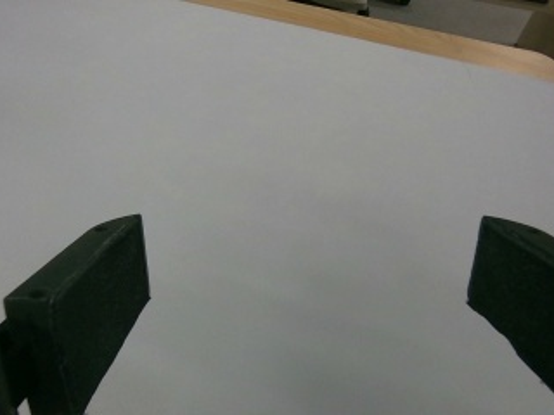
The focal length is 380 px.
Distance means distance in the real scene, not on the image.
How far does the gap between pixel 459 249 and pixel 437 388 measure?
68 mm

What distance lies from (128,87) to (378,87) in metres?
0.17

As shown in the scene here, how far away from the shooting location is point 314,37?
0.31m

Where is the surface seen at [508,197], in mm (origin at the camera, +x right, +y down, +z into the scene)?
(125, -5, 203)

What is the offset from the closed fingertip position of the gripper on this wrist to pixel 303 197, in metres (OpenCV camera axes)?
(0.006, -0.011, 0.083)

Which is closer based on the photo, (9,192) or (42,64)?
(9,192)

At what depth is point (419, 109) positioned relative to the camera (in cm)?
25.2

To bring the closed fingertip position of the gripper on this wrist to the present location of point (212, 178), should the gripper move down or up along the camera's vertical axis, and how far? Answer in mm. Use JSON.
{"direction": "up", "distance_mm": 22}

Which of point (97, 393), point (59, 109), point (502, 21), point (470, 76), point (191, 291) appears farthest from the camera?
point (502, 21)

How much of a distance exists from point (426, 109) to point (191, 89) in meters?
0.16

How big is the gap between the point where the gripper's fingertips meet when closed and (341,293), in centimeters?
6.1

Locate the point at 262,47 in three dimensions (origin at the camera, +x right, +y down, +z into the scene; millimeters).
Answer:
(-12, -126, 294)

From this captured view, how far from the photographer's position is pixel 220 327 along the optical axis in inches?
5.88

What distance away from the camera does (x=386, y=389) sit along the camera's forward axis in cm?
13.8

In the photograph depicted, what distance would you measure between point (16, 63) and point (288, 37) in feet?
0.66

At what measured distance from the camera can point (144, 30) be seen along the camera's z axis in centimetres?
30.4

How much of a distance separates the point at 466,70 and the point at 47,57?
0.31 m

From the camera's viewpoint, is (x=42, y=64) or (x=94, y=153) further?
(x=42, y=64)

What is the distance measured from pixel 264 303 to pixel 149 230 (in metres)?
0.07

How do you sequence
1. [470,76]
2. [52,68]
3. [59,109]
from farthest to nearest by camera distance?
[470,76] → [52,68] → [59,109]

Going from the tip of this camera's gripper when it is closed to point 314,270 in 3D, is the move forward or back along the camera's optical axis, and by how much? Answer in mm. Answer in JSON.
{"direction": "forward", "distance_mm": 56}

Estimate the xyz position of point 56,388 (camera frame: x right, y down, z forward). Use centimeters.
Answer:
(-3.7, 3.0, 6.2)

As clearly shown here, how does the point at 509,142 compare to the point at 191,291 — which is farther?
the point at 509,142

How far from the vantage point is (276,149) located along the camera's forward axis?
0.717ft

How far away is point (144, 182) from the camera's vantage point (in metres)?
0.20

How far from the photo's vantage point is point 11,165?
0.20 metres

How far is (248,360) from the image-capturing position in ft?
0.47
